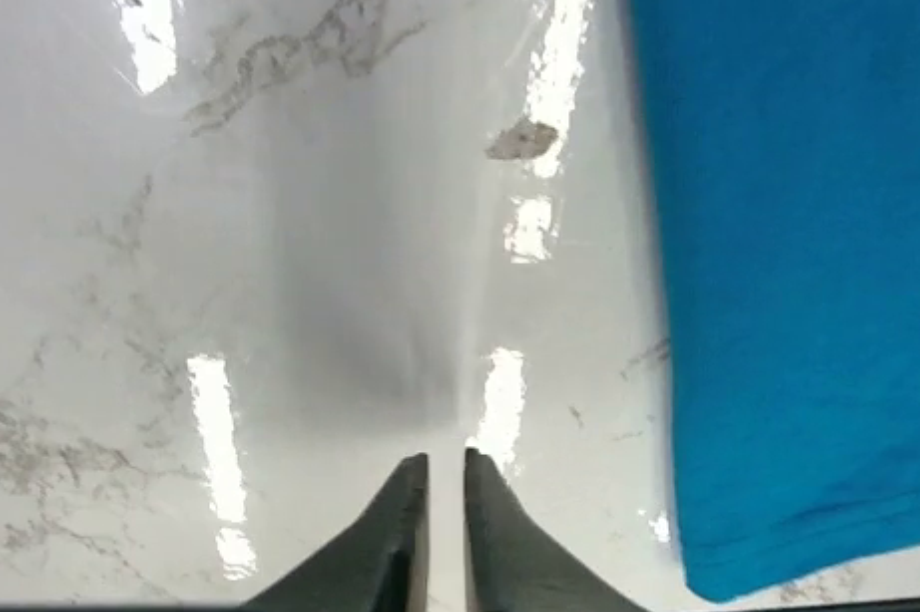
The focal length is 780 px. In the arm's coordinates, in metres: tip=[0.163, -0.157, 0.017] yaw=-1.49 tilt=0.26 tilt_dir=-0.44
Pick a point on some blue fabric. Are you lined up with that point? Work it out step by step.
Blue fabric: at (859, 60)
Where the gripper would land: (432, 428)
Error right in the picture ≈ 0.066 m
Error up in the picture ≈ 0.072 m
Picture right, in the arm's axes = (cos(yaw), sin(yaw)) = (cos(-1.49), sin(-1.49)) = (0.081, -0.997)
Picture up, in the arm's axes = (-sin(yaw), cos(yaw)) = (0.997, 0.081)
Move = error right × picture right + error up × picture up = 0.066 × (0.081, -0.997) + 0.072 × (0.997, 0.081) = (0.077, -0.060) m
New position = tip + move = (0.163, -0.157) + (0.077, -0.060) = (0.240, -0.217) m
Distance to move = √(0.077² + (-0.060)²) = 0.098 m
Lined up (within 0.02 m)? 0.098 ≥ 0.02, so no
